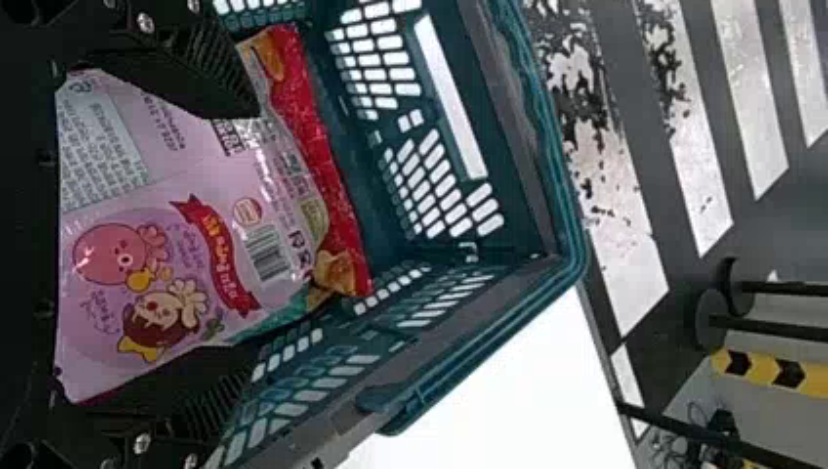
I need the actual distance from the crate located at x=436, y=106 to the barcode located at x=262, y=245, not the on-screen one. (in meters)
0.119 m

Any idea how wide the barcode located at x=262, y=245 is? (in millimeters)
16 mm

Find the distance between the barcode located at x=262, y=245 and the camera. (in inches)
8.6 in

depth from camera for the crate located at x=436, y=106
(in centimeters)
23.3 cm

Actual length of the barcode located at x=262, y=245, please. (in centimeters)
2.7 cm

